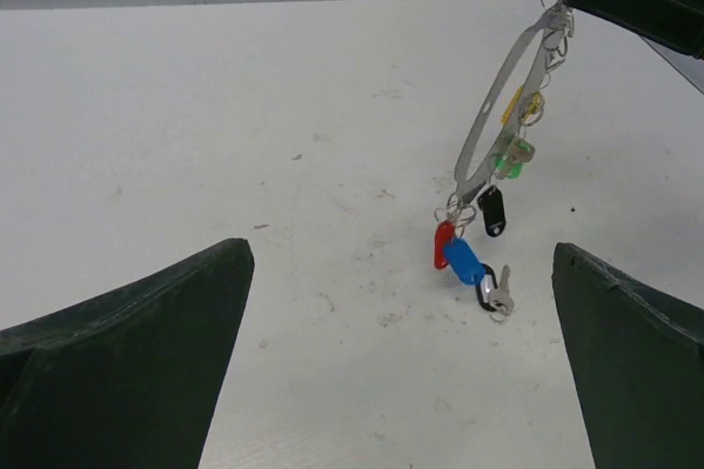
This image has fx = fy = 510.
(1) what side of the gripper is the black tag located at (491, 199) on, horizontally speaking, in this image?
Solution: Right.
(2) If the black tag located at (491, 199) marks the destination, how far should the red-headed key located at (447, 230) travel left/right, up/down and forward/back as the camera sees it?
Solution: Right 3.6 centimeters, up 2.7 centimeters and back 1.7 centimeters.
